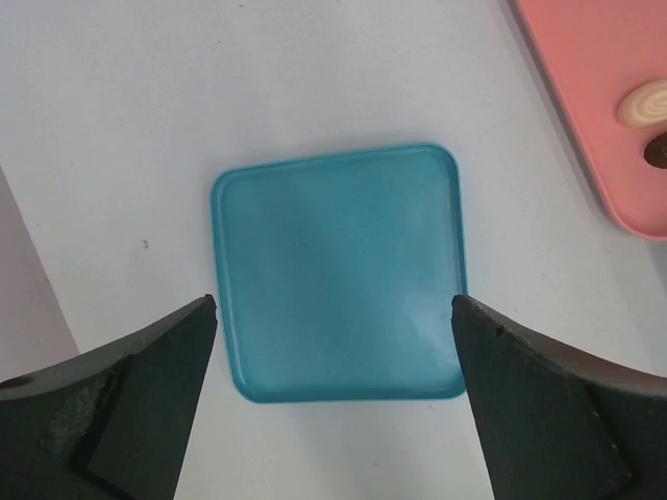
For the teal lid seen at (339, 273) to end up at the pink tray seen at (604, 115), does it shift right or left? right
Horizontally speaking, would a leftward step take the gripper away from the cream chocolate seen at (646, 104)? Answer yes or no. yes
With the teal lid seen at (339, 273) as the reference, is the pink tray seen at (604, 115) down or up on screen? up
